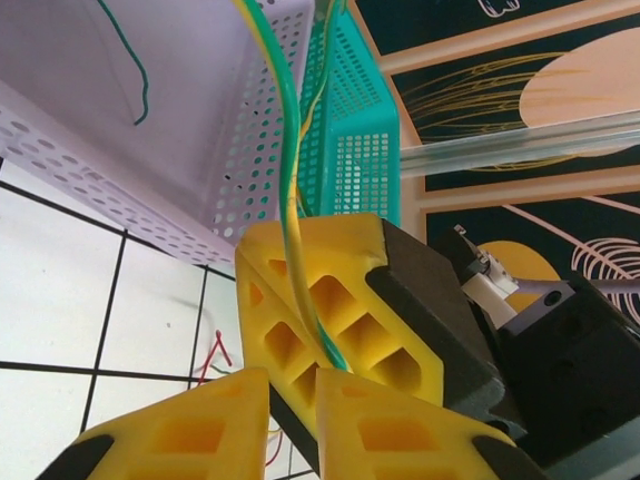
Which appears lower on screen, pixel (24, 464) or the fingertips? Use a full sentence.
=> In the photo, pixel (24, 464) appears lower than the fingertips.
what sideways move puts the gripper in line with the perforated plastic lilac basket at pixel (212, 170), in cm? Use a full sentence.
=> Seen from the wrist camera, the perforated plastic lilac basket at pixel (212, 170) is offset from the fingertips by 7.5 cm to the left.
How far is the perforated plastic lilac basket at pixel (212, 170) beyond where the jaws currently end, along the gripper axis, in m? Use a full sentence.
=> The fingertips would draw level with the perforated plastic lilac basket at pixel (212, 170) after a forward move of 0.339 m.
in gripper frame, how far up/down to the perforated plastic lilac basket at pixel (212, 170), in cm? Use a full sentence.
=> The up/down move of the end effector in its own frame that lines it up with the perforated plastic lilac basket at pixel (212, 170) is 6.9 cm down.
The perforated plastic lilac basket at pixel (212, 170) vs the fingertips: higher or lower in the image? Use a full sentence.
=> In the image, the perforated plastic lilac basket at pixel (212, 170) appears higher than the fingertips.
